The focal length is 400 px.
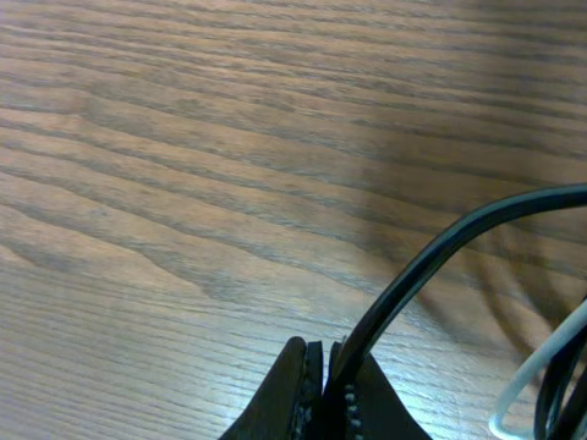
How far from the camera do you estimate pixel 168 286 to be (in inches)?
6.76

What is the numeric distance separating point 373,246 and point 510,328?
0.188ft

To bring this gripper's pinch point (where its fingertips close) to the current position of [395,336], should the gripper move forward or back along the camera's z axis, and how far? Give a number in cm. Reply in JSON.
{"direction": "forward", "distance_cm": 5.2}

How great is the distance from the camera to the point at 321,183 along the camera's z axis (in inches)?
6.13

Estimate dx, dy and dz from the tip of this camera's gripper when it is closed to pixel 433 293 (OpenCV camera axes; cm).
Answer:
(4.5, -0.6, 4.9)

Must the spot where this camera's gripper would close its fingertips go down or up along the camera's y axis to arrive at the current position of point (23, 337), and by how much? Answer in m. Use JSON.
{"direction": "down", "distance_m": 0.020}

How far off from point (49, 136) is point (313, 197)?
126mm

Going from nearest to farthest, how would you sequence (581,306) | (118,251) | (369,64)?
(581,306)
(369,64)
(118,251)

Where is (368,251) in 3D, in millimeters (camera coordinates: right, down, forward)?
(29, 12, 150)

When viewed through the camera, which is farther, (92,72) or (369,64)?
(92,72)

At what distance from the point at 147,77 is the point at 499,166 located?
14.9 centimetres

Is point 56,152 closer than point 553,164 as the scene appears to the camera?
No

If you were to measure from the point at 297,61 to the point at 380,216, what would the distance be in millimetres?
70

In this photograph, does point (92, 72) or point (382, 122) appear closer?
point (382, 122)

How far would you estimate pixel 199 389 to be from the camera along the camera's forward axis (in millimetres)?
167

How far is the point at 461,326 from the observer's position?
141 mm

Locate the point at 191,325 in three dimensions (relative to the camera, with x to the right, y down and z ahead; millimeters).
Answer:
(-42, 44, 169)

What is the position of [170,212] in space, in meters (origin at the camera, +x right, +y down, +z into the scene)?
(-0.051, -0.003, 0.172)

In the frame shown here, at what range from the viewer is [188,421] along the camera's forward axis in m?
0.168

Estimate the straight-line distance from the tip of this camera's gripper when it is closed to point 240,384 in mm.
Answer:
80

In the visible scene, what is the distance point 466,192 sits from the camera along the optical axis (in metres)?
0.142

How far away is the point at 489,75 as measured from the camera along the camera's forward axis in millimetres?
140

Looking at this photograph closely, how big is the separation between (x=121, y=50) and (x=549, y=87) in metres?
0.175

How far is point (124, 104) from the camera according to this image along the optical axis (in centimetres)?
17.9

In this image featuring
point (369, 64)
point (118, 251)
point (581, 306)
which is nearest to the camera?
point (581, 306)

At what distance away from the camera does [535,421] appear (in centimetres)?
13.1

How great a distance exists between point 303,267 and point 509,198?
0.080m
